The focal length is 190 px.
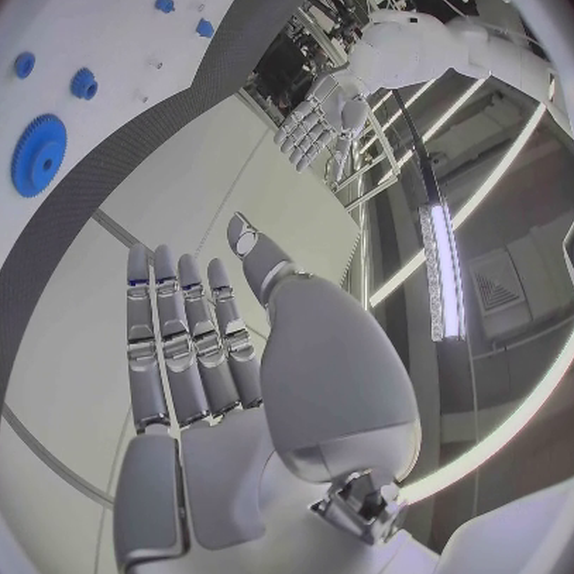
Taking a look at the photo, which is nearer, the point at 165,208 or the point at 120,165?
the point at 120,165

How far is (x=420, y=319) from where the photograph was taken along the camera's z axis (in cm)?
194.7

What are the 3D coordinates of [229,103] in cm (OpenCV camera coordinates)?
(-36.4, -95.9, 99.6)

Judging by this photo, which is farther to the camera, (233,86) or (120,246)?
(120,246)

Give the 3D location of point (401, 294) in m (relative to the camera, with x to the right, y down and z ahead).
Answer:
(1.492, 0.066, 2.251)

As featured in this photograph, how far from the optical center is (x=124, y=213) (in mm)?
798

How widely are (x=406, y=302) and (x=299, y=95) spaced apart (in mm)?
2254

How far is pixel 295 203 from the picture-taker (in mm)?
1236

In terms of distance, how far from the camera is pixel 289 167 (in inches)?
48.58

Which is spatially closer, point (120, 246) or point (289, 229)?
point (120, 246)

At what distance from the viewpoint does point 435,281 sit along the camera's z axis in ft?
1.653

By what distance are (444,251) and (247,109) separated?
1279mm

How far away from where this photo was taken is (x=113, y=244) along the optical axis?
75.0cm

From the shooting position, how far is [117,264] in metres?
0.765

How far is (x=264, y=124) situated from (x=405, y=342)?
228.9cm

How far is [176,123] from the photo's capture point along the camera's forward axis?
13.50 inches

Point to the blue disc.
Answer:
[41, 154]

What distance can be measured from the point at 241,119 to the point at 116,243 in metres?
0.966
